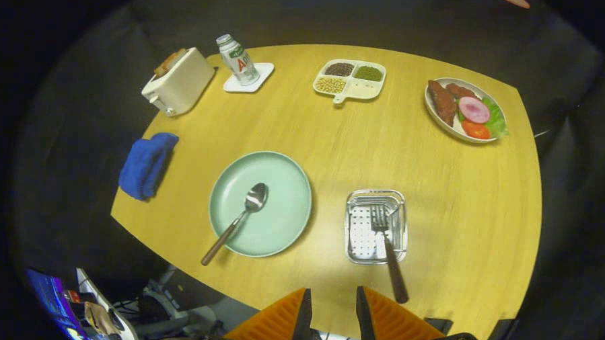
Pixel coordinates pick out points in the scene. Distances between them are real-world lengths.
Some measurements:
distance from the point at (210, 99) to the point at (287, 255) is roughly 541 millimetres
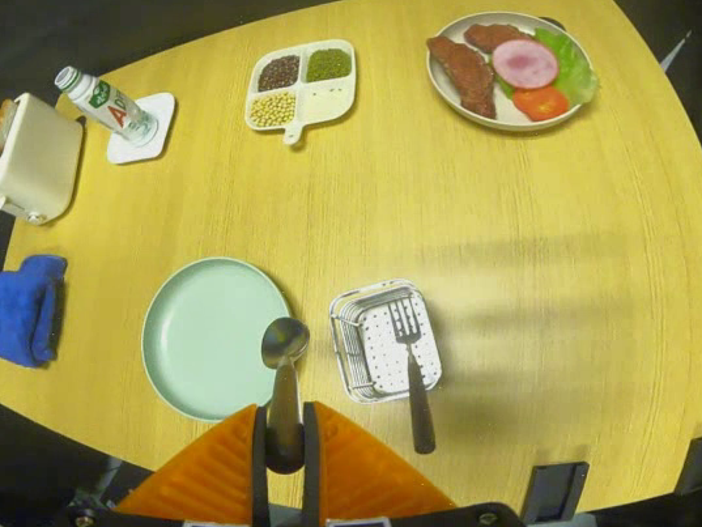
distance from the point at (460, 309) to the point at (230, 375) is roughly 252 millimetres
